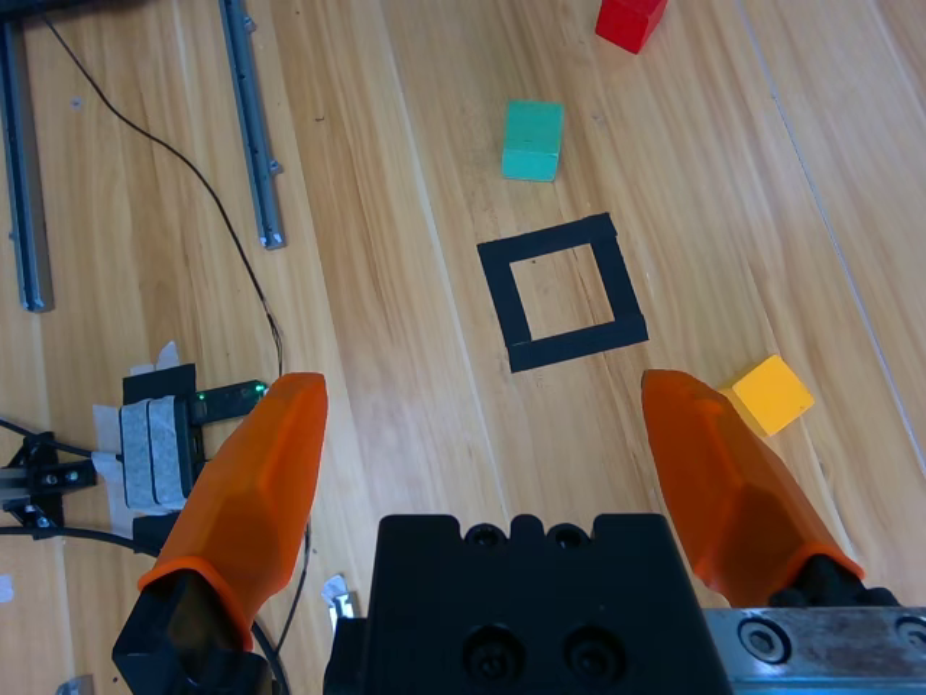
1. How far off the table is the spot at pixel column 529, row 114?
4.0 centimetres
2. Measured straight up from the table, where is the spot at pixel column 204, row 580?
31.6 centimetres
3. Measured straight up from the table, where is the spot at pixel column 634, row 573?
32.7 centimetres
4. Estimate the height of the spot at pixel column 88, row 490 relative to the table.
0.0 centimetres
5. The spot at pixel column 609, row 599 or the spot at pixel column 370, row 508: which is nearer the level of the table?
The spot at pixel column 370, row 508
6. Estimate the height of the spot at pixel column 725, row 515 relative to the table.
29.5 centimetres
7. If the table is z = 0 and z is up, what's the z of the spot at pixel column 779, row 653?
32.5 centimetres
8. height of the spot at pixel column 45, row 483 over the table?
1.8 centimetres
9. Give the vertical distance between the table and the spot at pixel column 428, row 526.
32.2 centimetres
